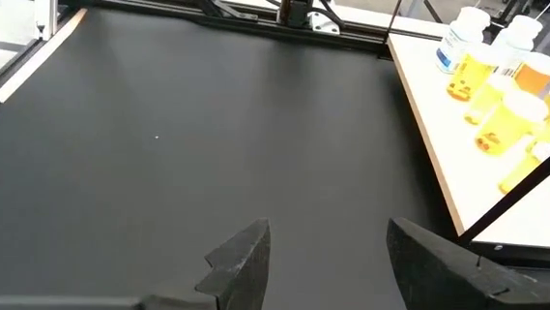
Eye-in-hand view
With respect to the fingers, the white cap near (525, 105) is located on the right.
For the fingertips to be even with the white cap near (525, 105), the arm must advance 245 mm.
